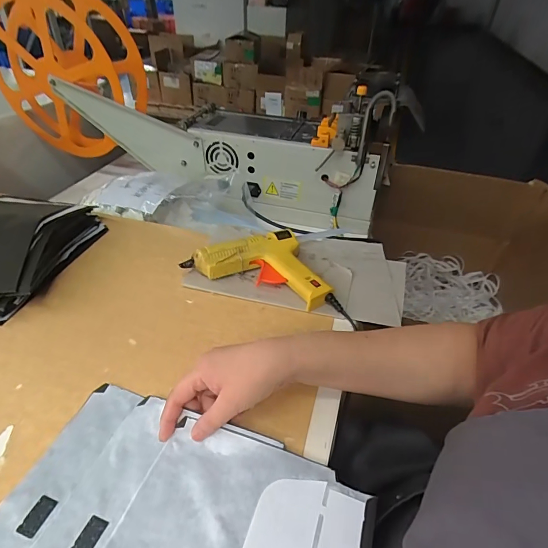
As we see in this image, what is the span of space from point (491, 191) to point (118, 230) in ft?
3.829

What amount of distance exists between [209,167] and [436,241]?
963mm

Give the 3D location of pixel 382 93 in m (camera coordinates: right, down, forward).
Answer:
(0.186, -0.310, 0.639)

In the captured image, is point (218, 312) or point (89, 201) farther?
point (89, 201)

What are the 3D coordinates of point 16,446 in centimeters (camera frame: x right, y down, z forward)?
(-24.8, 16.6, 35.8)

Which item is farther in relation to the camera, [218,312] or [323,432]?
[218,312]

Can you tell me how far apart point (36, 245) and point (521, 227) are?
4.570 ft

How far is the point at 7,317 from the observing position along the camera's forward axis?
19.10 inches

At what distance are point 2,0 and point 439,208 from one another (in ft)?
4.243

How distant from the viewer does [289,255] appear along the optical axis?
563 millimetres

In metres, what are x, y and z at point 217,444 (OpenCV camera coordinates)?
(-0.054, 0.164, 0.356)

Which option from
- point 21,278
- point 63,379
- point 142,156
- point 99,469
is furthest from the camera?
point 142,156

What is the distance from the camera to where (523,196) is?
3.975ft

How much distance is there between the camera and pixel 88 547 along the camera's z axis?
0.967 ft

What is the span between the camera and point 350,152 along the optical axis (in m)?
0.710

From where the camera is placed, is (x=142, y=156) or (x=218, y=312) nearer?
(x=218, y=312)

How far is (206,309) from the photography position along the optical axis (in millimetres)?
512

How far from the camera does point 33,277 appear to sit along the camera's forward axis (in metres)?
0.497

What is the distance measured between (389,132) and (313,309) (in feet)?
1.280

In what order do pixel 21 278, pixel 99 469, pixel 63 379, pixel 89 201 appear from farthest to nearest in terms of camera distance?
pixel 89 201 → pixel 21 278 → pixel 63 379 → pixel 99 469

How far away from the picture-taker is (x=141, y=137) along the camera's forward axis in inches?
31.13

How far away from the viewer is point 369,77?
0.687 m

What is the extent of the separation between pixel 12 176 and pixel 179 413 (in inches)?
34.92
